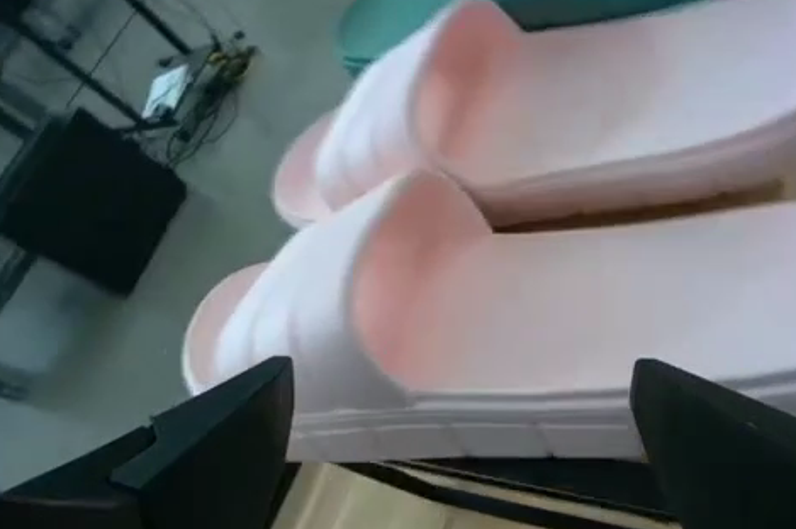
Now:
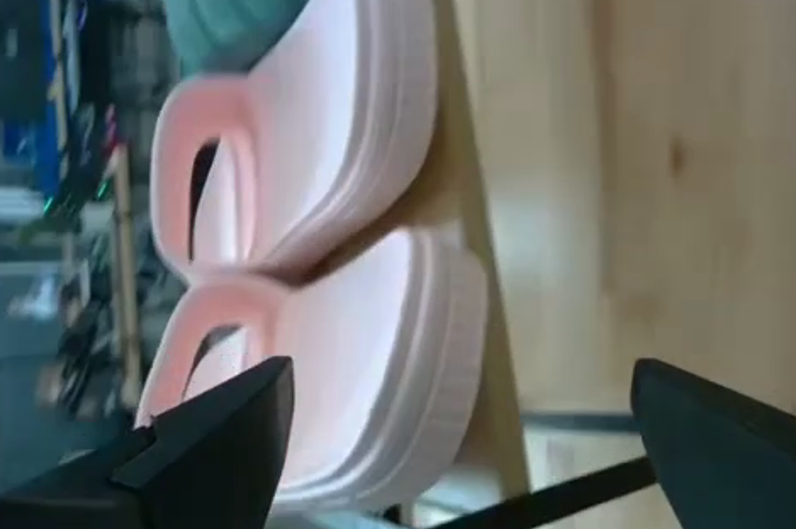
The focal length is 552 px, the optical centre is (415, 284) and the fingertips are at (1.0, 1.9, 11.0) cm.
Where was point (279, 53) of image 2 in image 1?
[602, 29]
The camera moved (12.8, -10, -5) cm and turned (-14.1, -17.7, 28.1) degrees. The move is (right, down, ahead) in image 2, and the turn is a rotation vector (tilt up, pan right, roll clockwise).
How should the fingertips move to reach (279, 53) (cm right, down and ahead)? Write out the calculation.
Match in image 1: (602, 29)
Lens distortion: small
Without the rotation = (602, 29) rotated by (14.1, 17.7, -28.1) degrees = (629, -348)
Shift in y = -348 - 53 = -401 px
Pixels from centre = -348 - 284 = -632 px
Depth = (focal length * move down - pixels from centre * move ahead) / shift = (552 * (-10) - (-632) * (-5)) / (-401) = (-5520 - 3160) / (-401) = -8680 / (-401) = 21.6 cm
Right of the camera = (x - centre x) * depth / focal length = (279 - 415) * 21.6 / 552 = -5.3 cm
Down from the camera = (y - centre y) * depth / focal length = (53 - 284) * 21.6 / 552 = -9.0 cm
Offset = (right, down, depth) - fingertips = (-5.3, -9.0, 21.6) - (1.0, 1.9, 11.0) = (-6.3, -10.9, 10.6) cm
Is that point where the fingertips would close? no
